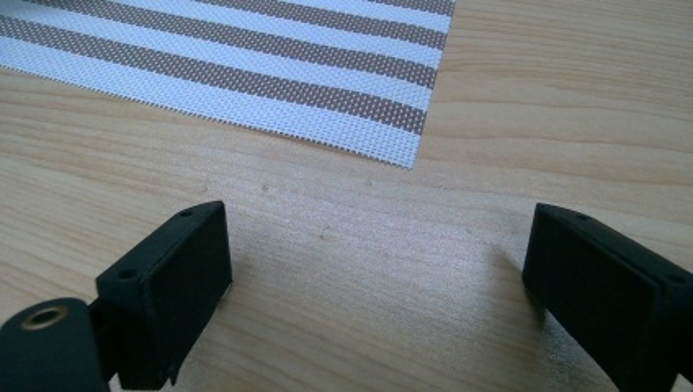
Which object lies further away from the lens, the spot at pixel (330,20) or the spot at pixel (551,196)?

spot at pixel (330,20)

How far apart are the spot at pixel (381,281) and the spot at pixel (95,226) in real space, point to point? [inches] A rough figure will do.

3

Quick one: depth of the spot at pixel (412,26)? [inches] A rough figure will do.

6

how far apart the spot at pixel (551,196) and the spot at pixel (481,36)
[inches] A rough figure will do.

3

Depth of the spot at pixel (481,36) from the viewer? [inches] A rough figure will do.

6

